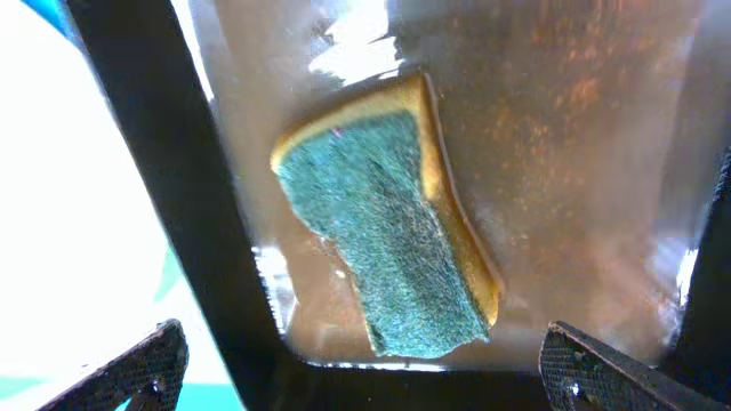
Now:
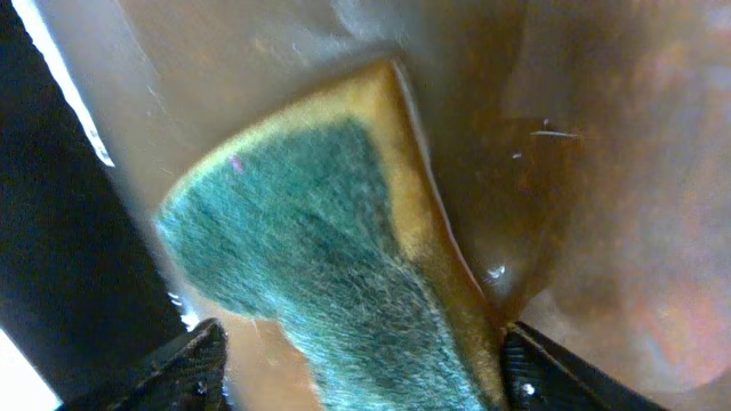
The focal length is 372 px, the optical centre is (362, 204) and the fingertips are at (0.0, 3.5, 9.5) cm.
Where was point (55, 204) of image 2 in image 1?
[182, 151]
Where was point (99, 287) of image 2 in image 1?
[205, 213]
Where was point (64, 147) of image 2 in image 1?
[196, 119]
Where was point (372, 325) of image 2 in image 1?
[404, 238]
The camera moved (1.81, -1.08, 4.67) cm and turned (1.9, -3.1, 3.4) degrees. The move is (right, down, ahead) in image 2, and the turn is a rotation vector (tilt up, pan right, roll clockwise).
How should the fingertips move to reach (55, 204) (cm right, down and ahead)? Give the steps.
In image 1: (182, 151)
Lens distortion: small
Without the rotation = (182, 151) rotated by (-1.9, 3.1, -3.4) degrees = (204, 175)
Disparity in x = 204 - 55 = 149 px
Pixels from centre = 204 - 362 = -158 px
Depth = (focal length × move right - pixels from centre × move ahead) / disparity = (372 × 1.81 - (-158) × 4.67) / 149 = (673.32 - (-737.86)) / 149 = 1411.18 / 149 = 9.5 cm
Right of the camera = (x - centre x) × depth / focal length = (55 - 362) × 9.5 / 372 = -7.8 cm
Down from the camera = (y - centre y) × depth / focal length = (204 - 204) × 9.5 / 372 = 0.0 cm
From the fingertips = (right, down, depth) - fingertips = (-7.8, 0.0, 9.5) - (0.0, 3.5, 9.5) = (-7.8, -3.5, 0.0) cm
Between the fingers? no
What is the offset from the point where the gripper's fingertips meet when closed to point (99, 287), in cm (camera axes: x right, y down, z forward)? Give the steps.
In image 1: (205, 213)
Lens distortion: small
Without the rotation = (205, 213) rotated by (-1.9, 3.1, -3.4) degrees = (229, 234)
Disparity in x = 229 - 99 = 130 px
Pixels from centre = 229 - 362 = -133 px
Depth = (focal length × move right - pixels from centre × move ahead) / disparity = (372 × 1.81 - (-133) × 4.67) / 130 = (673.32 - (-621.11)) / 130 = 1294.43 / 130 = 10.0 cm
Right of the camera = (x - centre x) × depth / focal length = (99 - 362) × 10.0 / 372 = -7.1 cm
Down from the camera = (y - centre y) × depth / focal length = (287 - 204) × 10.0 / 372 = 2.2 cm
From the fingertips = (right, down, depth) - fingertips = (-7.1, 2.2, 10.0) - (0.0, 3.5, 9.5) = (-7.1, -1.3, 0.5) cm
Between the fingers? no
